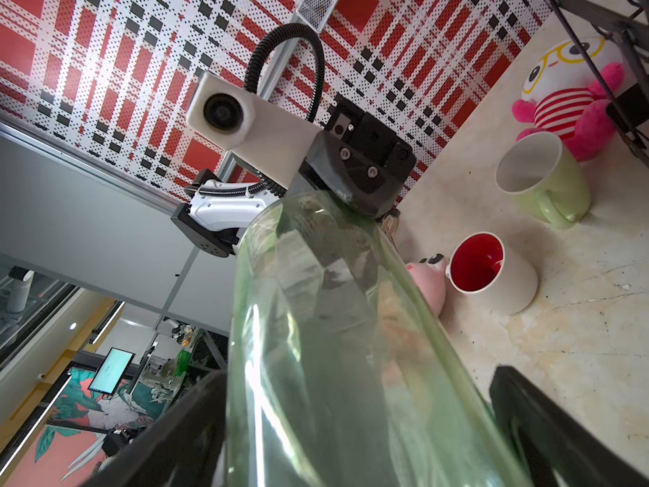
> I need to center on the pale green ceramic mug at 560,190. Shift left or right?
Right.
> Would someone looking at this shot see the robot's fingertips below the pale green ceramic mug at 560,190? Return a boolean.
True.
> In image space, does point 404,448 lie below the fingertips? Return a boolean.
True.
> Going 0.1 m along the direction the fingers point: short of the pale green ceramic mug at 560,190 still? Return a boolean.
True
